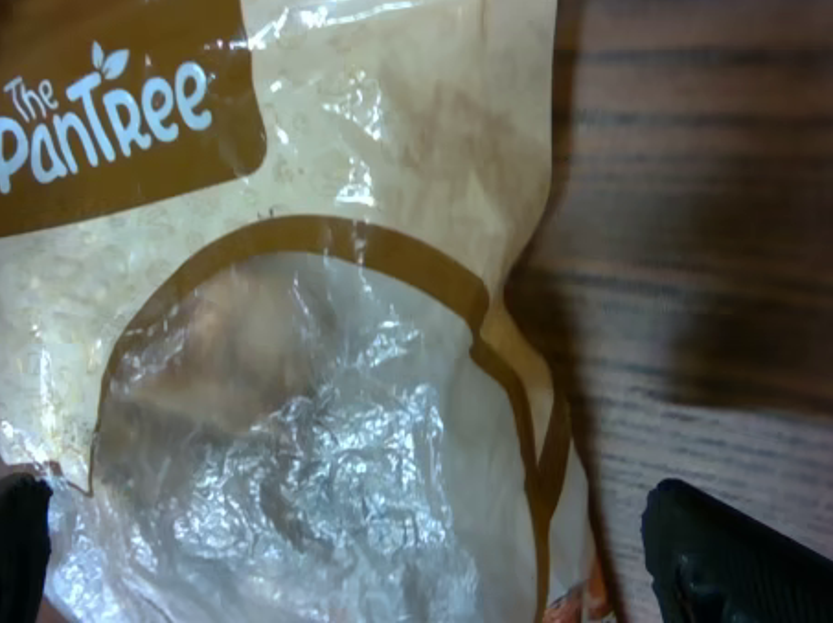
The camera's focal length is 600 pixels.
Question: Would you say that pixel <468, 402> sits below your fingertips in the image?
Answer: no

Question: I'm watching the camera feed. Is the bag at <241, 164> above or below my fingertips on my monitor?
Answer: above

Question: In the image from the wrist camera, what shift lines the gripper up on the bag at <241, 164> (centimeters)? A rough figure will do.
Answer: left by 2, up by 5

